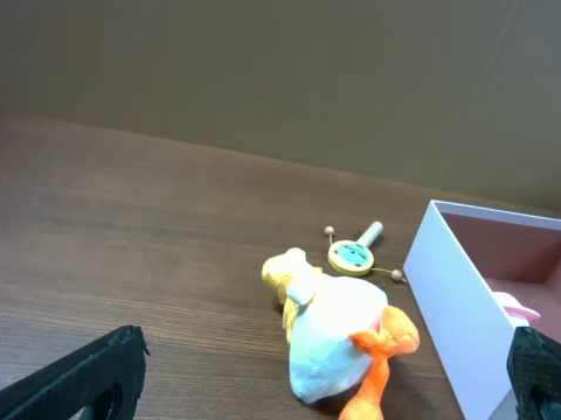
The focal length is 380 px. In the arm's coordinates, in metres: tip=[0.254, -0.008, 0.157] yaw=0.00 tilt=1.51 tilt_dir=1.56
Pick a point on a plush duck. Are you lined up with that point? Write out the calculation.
Plush duck: at (334, 305)
Where the gripper would land if lowered vertically: below the image
Error right in the image: about 0.026 m
Error up in the image: about 0.120 m
Image right, in the arm's axes = (cos(yaw), sin(yaw)) = (cos(0.00), sin(0.00)) = (1.000, 0.000)
Image up, in the arm's axes = (-sin(yaw), cos(yaw)) = (0.000, 1.000)
Move = error right * image right + error up * image up = 0.026 * (1.000, 0.000) + 0.120 * (0.000, 1.000) = (0.026, 0.120) m
New position = tip + move = (0.254, -0.008) + (0.026, 0.120) = (0.280, 0.112) m
Length of the move = sqrt(0.026^2 + 0.120^2) = 0.123 m
Lined up (within 0.02 m)? 0.123 >= 0.02, so no
